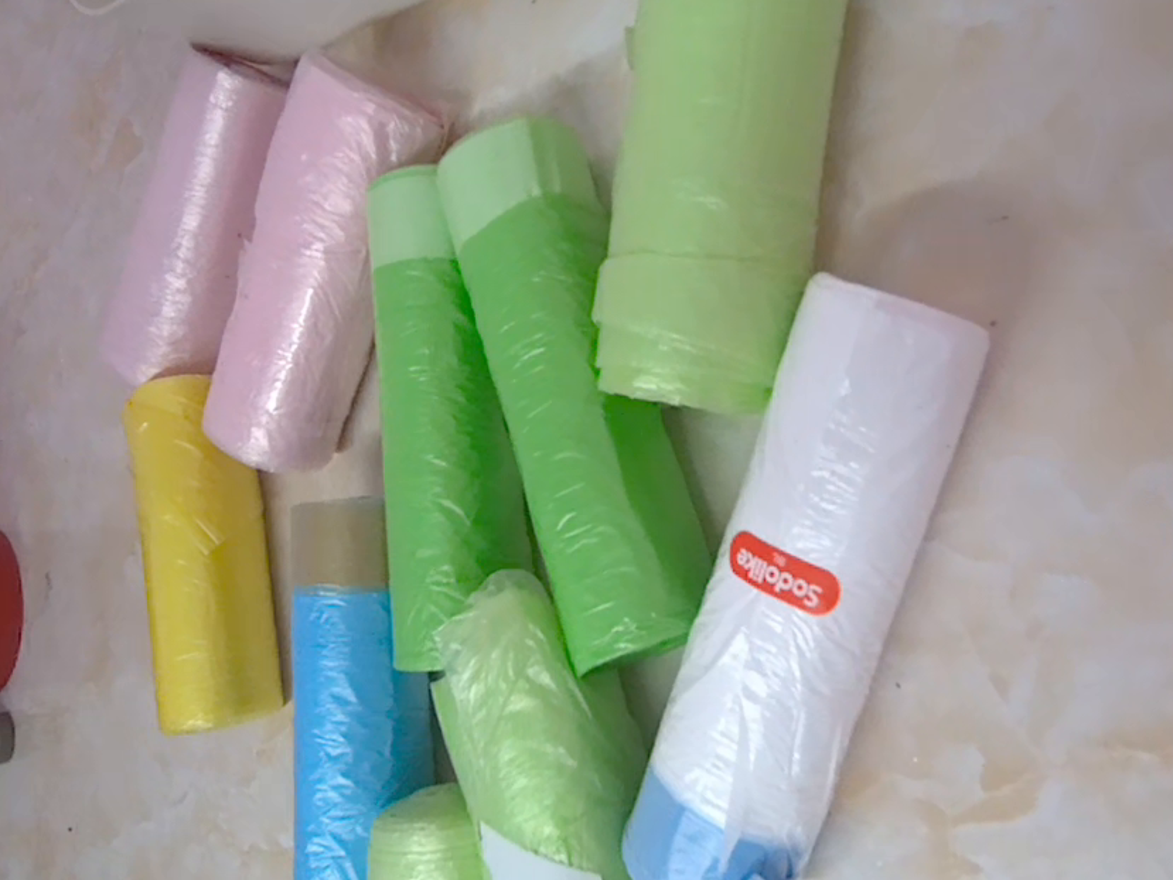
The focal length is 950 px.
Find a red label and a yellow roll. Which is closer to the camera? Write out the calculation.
Red label: pixel (767, 565), depth ≈ 21.4 cm
Yellow roll: pixel (201, 494), depth ≈ 36.9 cm
Compare the depths: 21.4 < 36.9
Closer to the camera: red label
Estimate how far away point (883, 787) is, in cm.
23.9
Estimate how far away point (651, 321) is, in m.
0.227
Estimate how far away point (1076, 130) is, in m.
0.218
